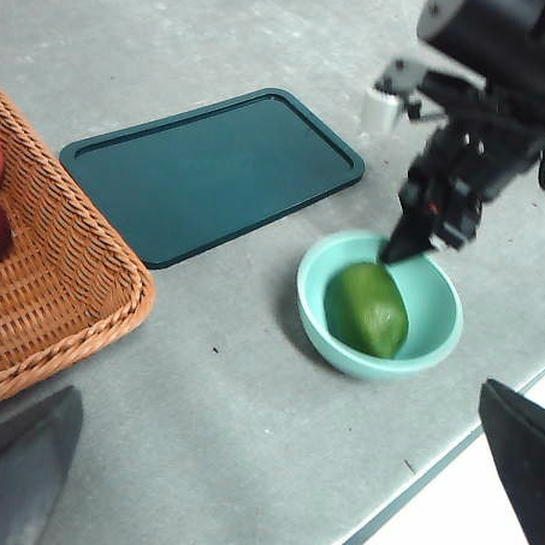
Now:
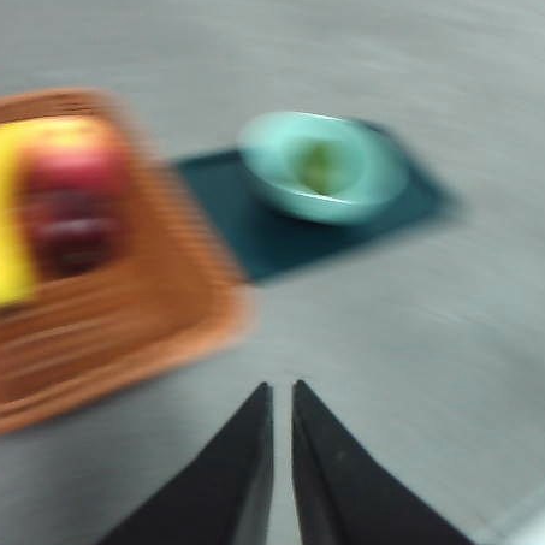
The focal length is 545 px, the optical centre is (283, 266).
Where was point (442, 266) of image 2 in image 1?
[358, 229]
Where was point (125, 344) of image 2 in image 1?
[34, 344]
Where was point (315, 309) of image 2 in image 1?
[236, 285]
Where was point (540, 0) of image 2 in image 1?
out of view
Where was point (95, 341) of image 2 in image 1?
out of view
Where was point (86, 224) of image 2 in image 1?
out of view
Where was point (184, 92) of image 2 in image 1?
[77, 70]
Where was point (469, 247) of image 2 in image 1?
[383, 208]
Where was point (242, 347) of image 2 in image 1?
[162, 331]
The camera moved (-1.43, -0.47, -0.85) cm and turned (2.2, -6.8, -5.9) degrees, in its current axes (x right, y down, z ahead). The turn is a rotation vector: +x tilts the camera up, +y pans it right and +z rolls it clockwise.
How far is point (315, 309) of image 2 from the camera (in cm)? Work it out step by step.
In image 1: (236, 285)
Lens distortion: small
With the camera's turn undone = (236, 285) rotated by (-2.2, 6.8, 5.9) degrees = (298, 304)
Shift in x = 298 − 315 = -17 px
Pixels from centre = 298 − 283 = 15 px
Depth = (focal length × move right − pixels from centre × move ahead) ÷ shift = (545 × (-1.43) − 15 × (-0.85)) ÷ (-17) = (-779.35 − (-12.75)) ÷ (-17) = -766.6 ÷ (-17) = 45.1 cm
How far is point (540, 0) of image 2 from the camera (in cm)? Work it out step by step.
In image 1: out of view, so can't triangulate
Depth ≈ 95.2 cm
